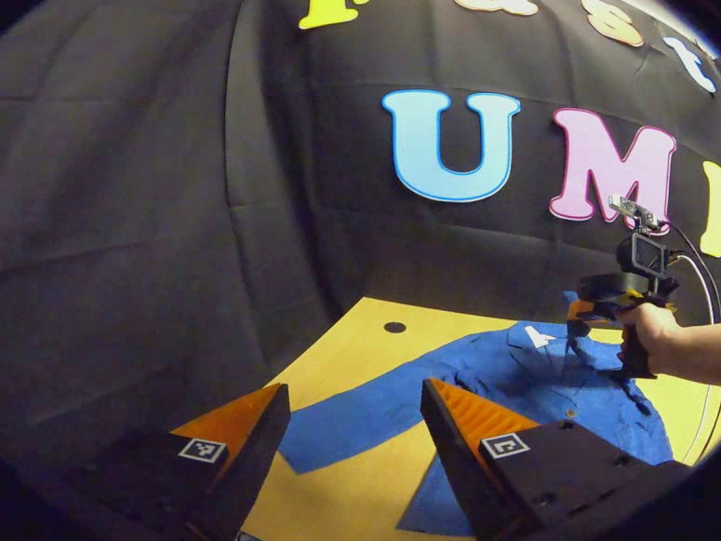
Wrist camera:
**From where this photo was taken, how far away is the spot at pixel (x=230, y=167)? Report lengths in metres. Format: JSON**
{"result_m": 0.698}

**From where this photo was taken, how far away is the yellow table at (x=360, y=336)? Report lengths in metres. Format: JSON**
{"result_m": 0.618}

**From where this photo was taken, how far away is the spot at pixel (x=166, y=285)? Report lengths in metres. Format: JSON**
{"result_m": 0.599}

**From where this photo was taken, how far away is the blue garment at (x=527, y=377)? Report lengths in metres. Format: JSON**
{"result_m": 0.469}

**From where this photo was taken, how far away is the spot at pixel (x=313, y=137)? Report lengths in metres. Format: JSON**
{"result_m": 0.697}

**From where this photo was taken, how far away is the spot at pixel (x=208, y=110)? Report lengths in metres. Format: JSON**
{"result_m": 0.601}

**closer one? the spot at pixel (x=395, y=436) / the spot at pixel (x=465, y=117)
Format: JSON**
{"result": "spot at pixel (x=395, y=436)"}

